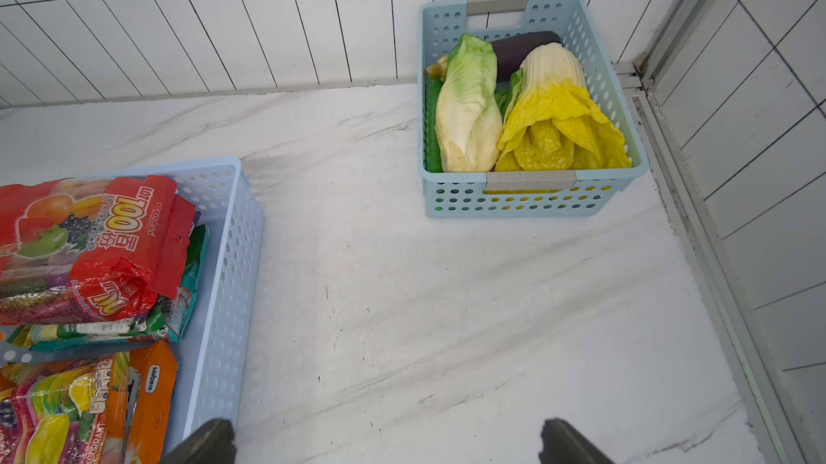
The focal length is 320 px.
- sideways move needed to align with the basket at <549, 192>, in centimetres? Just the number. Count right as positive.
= +16.2
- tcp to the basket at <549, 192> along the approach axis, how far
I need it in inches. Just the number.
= 10.0
